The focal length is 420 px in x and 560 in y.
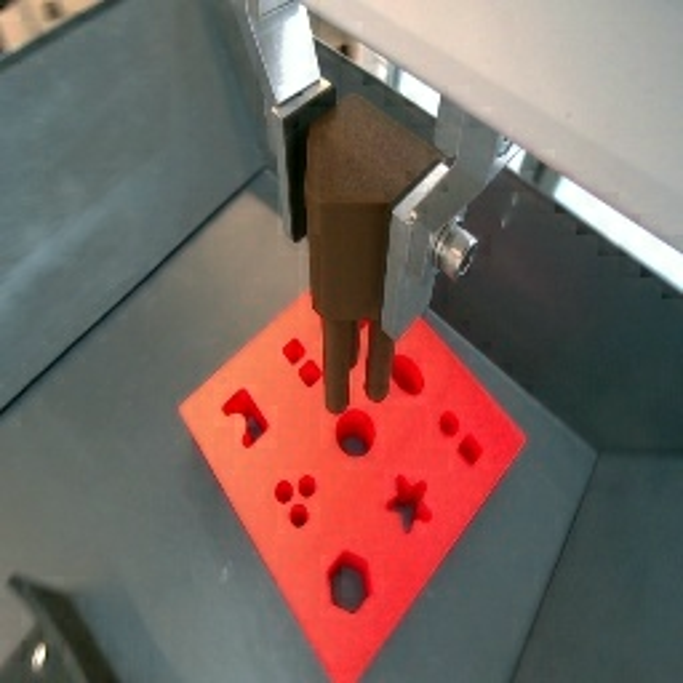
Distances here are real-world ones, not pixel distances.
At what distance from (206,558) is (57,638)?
0.117m

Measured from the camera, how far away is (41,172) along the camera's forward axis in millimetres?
442

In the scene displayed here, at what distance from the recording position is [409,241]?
0.378 feet

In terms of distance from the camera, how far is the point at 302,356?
0.423 m

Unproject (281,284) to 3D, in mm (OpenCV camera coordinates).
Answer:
(-64, -52, 508)

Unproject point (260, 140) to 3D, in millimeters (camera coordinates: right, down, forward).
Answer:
(-102, -209, 574)

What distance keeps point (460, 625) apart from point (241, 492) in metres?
0.212

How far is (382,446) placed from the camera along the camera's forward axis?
37.7 centimetres

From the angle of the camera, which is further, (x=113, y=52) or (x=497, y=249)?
(x=113, y=52)

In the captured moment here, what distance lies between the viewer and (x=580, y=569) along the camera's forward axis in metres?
0.368

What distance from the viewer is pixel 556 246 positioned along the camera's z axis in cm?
38.1

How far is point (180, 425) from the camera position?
432 millimetres

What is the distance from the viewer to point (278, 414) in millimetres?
387

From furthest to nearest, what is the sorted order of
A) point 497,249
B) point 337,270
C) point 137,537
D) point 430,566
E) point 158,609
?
point 497,249, point 137,537, point 158,609, point 430,566, point 337,270

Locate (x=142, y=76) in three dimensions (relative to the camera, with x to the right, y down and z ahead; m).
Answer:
(-0.229, -0.239, 0.495)

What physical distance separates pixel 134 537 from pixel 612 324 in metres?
0.463

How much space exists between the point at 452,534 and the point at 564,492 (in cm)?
14.9

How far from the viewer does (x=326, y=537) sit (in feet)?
1.130

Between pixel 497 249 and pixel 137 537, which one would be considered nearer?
pixel 137 537

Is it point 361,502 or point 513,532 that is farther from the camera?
point 513,532

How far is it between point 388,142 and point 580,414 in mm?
395

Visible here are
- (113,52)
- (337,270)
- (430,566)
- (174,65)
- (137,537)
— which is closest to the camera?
(337,270)

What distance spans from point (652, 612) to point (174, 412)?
1.442 feet
